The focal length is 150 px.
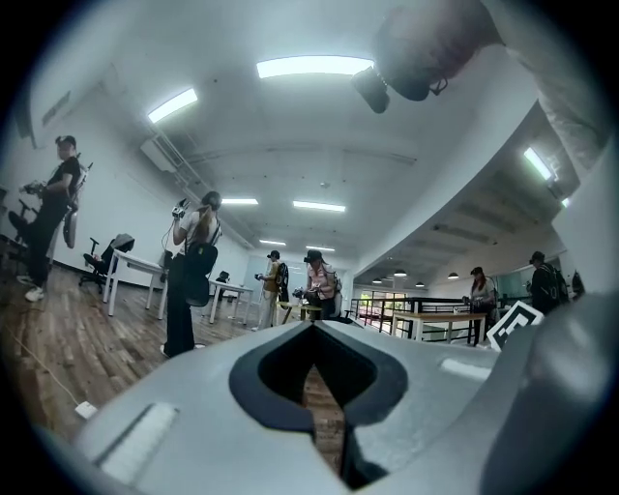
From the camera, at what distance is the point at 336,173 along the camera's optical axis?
3.09 metres

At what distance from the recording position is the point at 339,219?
4.97 metres

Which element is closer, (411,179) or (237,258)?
(411,179)

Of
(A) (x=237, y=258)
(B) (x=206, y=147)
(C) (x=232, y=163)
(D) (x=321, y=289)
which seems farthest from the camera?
(A) (x=237, y=258)

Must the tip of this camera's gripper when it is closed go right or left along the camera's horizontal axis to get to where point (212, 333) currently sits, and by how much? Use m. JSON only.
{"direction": "left", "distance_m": 1.456}

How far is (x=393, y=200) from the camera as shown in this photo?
317.7cm

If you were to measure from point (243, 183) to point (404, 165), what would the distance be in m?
4.05

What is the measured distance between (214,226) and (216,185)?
3.82 metres

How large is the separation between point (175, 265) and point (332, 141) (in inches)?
112.72

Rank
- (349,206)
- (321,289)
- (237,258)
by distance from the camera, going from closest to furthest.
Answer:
(321,289), (349,206), (237,258)

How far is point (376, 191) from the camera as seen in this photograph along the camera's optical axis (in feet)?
11.08

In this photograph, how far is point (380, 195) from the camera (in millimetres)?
3476

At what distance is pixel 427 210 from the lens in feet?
6.11

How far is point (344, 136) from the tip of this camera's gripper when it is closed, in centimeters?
288.7

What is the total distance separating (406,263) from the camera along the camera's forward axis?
18.417 ft

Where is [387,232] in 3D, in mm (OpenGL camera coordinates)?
(1903, 416, -3387)

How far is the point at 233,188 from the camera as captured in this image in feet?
12.99

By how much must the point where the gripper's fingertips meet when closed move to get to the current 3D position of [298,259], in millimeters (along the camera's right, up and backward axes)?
(-539, -385, -5929)

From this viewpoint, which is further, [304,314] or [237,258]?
[237,258]

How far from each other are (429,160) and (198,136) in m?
4.37

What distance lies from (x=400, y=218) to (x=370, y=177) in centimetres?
115.7

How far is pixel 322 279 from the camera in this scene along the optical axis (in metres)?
2.07

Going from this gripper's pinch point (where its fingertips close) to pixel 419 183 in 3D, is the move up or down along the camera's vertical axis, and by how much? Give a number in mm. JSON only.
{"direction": "up", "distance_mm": 1218}

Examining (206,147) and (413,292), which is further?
(413,292)

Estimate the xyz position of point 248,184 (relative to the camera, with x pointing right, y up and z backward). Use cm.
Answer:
(-180.2, 186.4, -377.9)

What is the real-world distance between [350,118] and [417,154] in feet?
4.60

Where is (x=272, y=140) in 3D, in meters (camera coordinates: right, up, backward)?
(-0.734, 2.056, -2.335)
